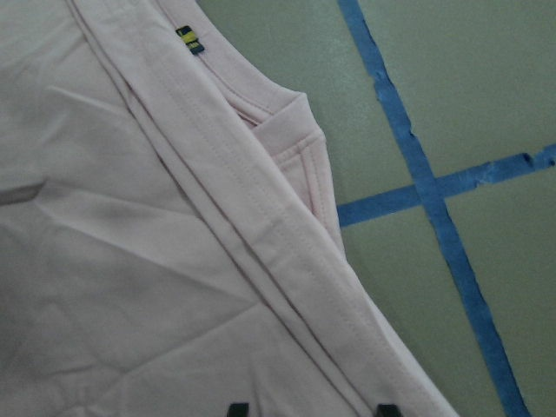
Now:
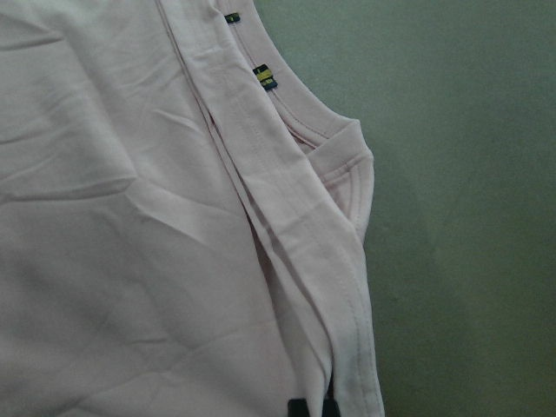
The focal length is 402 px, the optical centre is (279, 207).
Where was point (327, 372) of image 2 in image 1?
out of view
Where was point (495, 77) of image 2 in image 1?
out of view
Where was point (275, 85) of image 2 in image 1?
moved
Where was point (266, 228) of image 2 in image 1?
moved
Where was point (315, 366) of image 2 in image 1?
out of view
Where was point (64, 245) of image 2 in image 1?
out of view
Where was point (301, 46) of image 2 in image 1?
out of view
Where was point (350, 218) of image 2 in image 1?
moved
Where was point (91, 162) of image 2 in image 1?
out of view
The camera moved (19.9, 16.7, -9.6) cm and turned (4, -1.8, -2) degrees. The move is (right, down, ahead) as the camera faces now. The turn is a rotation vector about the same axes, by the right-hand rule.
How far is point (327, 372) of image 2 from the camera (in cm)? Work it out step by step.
In image 1: out of view, so can't triangulate
Depth by eye: about 14.3 cm
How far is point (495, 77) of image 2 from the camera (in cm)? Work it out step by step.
In image 1: out of view, so can't triangulate
Depth by eye: about 23.4 cm
